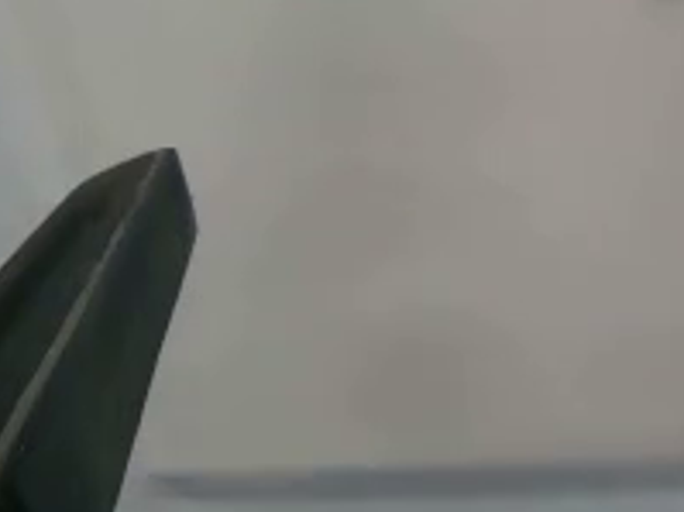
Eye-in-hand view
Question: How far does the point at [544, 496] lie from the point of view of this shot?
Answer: about 0.93 m

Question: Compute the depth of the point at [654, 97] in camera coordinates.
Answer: about 0.62 m

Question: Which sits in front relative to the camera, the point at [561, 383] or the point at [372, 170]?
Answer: the point at [372, 170]

